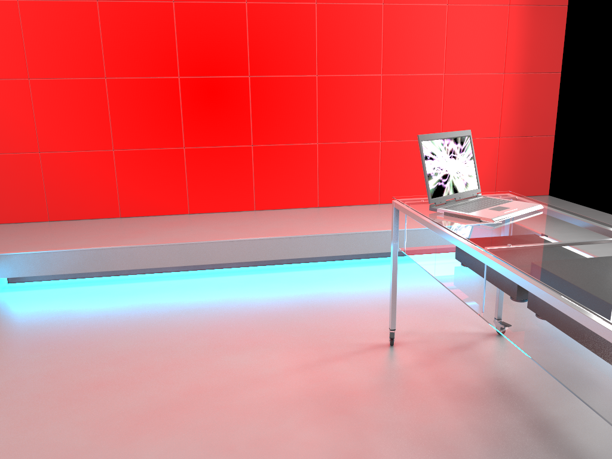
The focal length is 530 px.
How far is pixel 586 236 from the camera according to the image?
5.37ft

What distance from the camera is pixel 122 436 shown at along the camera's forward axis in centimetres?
182

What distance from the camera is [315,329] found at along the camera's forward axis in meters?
2.62

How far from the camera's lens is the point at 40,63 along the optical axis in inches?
142

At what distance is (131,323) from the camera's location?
2.73 m

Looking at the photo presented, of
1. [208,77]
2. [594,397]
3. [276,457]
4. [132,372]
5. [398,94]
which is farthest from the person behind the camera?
[398,94]

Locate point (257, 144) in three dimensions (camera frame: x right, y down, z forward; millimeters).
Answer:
(-361, -640, 3980)

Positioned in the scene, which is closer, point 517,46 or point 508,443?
point 508,443

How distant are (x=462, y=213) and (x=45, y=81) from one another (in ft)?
10.1

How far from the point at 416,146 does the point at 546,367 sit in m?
3.09

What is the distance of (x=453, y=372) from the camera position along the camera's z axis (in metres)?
2.20

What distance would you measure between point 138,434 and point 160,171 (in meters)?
2.41

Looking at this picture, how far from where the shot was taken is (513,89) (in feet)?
13.8

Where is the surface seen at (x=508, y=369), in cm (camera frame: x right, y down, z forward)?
(85, 58, 222)

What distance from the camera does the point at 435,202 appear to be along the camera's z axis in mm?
2006

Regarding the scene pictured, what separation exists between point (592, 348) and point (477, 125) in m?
3.20

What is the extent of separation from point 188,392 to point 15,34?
2832 millimetres

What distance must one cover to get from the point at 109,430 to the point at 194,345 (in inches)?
25.9

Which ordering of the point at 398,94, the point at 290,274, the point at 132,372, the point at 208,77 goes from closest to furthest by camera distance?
the point at 132,372 → the point at 290,274 → the point at 208,77 → the point at 398,94

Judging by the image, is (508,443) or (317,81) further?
(317,81)

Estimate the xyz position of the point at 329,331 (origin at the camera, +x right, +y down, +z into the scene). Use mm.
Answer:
(116, 499, 2595)

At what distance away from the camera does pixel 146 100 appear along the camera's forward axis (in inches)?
148

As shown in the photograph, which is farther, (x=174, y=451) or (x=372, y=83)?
(x=372, y=83)
